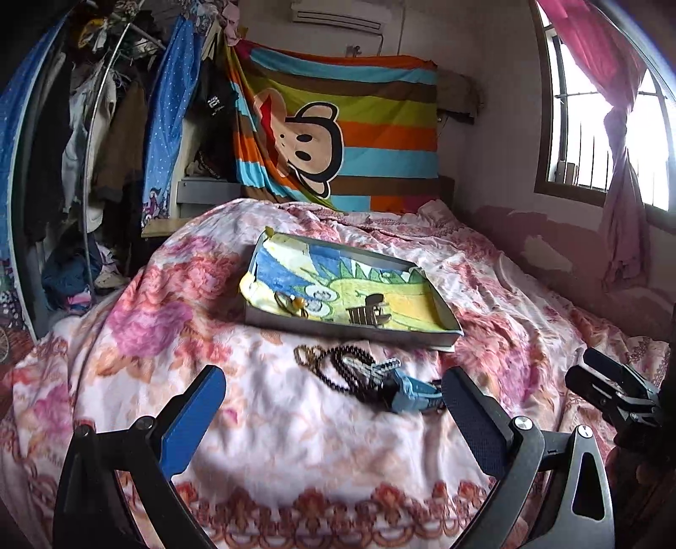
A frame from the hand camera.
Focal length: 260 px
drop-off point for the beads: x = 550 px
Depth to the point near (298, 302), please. about 36.5 cm
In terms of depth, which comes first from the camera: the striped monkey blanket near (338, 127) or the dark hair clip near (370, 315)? the dark hair clip
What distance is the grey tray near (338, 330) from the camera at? about 35.0 cm
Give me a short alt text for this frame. Gripper jaws facing a shallow tray and a pile of beaded jewelry on a floral bed.
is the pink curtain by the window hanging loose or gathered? gathered and tied
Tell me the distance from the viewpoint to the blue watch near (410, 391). about 25.4 cm
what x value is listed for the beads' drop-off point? The listed drop-off x is 550 px.
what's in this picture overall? A bedroom seen from a gripper camera, with a tray and some beaded accessories on a floral bedspread, clothes hanging on the left, a striped cloth with a cartoon monkey at the back and a window on the right.
